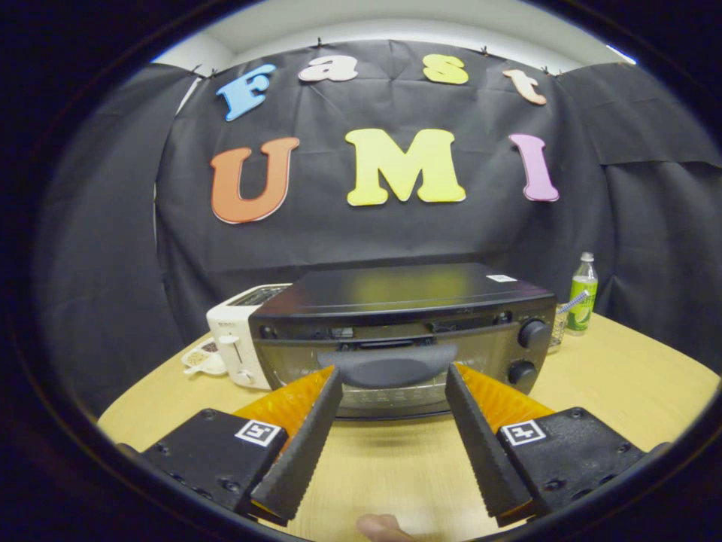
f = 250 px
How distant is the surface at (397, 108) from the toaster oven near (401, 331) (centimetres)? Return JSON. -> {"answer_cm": 84.6}
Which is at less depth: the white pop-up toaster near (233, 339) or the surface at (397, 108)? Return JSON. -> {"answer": "white pop-up toaster near (233, 339)"}
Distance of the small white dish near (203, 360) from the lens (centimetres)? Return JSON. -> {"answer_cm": 39.6}
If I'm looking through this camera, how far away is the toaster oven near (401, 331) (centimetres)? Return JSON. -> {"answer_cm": 20.3}
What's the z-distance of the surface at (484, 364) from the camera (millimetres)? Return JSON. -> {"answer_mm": 209}
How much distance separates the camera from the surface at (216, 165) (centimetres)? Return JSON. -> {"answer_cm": 65.8}
